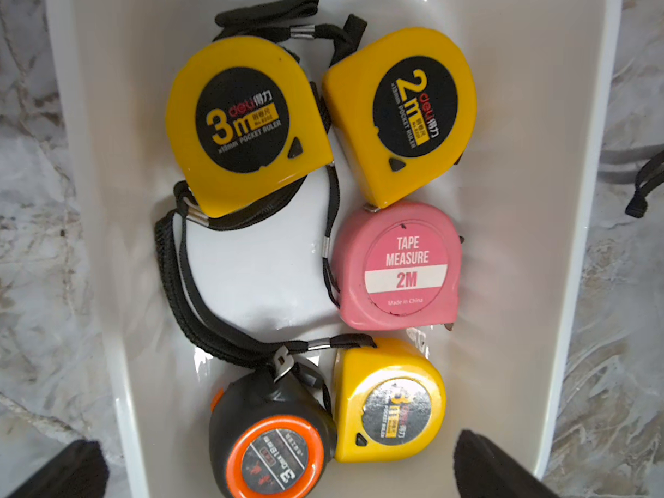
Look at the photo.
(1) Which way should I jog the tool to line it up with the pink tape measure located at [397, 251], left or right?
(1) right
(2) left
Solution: (1)
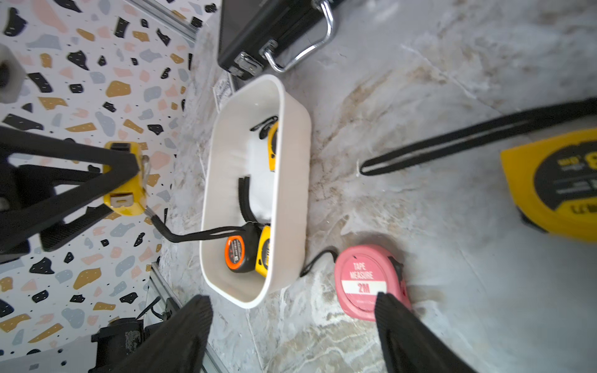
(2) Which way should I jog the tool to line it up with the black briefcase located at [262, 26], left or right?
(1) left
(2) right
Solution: (1)
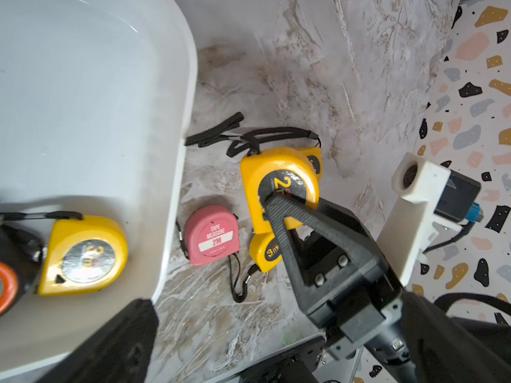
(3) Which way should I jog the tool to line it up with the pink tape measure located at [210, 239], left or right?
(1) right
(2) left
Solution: (2)
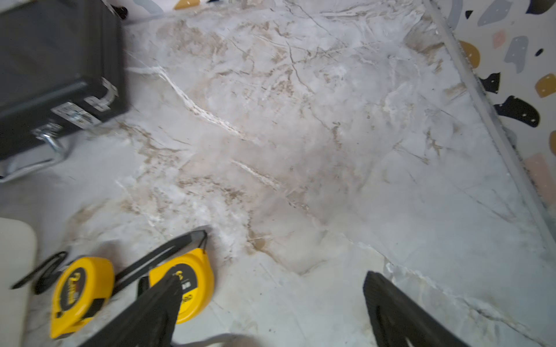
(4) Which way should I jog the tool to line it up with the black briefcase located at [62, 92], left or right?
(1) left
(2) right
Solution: (1)
